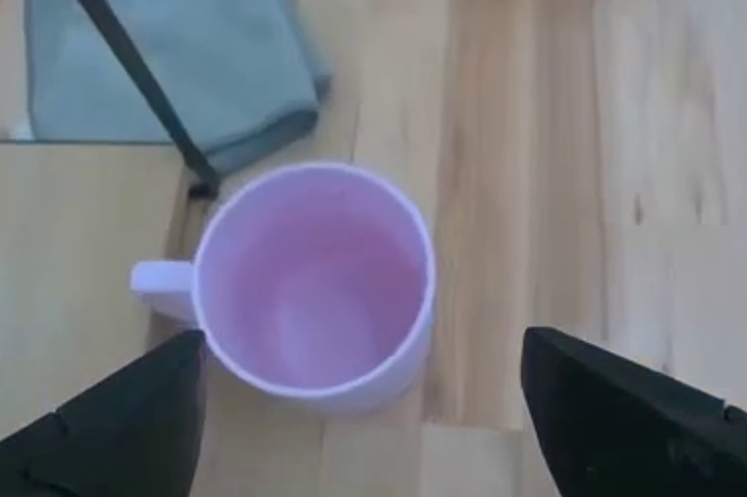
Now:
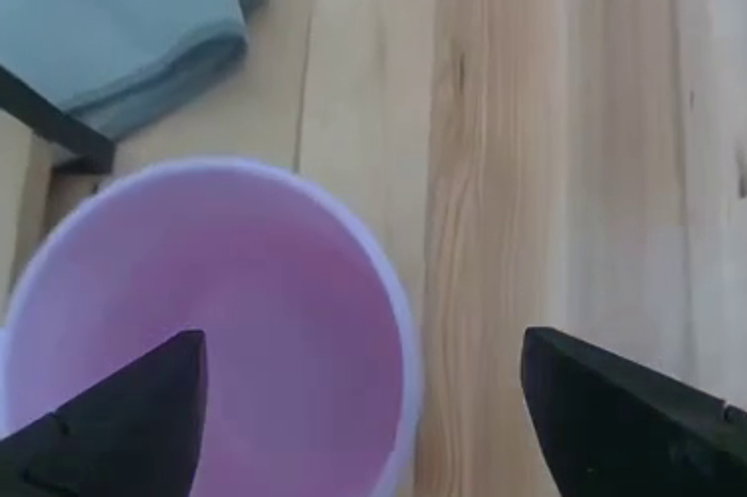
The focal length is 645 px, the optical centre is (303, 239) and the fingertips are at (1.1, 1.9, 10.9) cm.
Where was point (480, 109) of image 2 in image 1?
[471, 170]
